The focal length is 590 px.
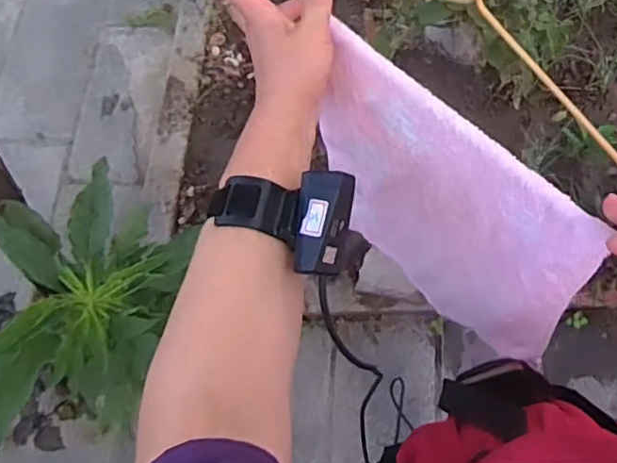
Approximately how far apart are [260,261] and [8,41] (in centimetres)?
165.5

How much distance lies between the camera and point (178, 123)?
1.592 meters

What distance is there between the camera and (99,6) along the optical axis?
1789 mm

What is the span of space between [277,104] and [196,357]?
0.181 metres

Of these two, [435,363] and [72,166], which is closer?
[435,363]

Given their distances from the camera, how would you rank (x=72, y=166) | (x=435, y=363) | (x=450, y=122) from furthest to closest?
(x=72, y=166) > (x=435, y=363) > (x=450, y=122)

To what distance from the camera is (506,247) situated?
1.445ft

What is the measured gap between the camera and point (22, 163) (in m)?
1.684

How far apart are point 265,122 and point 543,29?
2.473ft

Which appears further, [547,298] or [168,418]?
[547,298]

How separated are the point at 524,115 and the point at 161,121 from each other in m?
0.931

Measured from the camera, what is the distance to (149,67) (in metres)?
1.712

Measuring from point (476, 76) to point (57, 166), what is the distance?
109.3 cm

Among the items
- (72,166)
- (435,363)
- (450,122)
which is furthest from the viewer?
(72,166)

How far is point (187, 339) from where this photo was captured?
1.266 feet

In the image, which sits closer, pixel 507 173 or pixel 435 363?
pixel 507 173

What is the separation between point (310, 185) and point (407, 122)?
0.106 m

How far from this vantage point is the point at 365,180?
61.5cm

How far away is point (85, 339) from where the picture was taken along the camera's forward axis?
1.023 metres

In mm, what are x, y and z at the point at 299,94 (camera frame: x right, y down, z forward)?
(-4, -104, 444)

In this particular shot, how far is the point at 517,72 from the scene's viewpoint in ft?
4.237

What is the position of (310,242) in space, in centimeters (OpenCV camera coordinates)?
(0.5, 0.6, 40.1)

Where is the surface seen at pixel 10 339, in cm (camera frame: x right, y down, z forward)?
(-39.2, 14.1, 95.7)
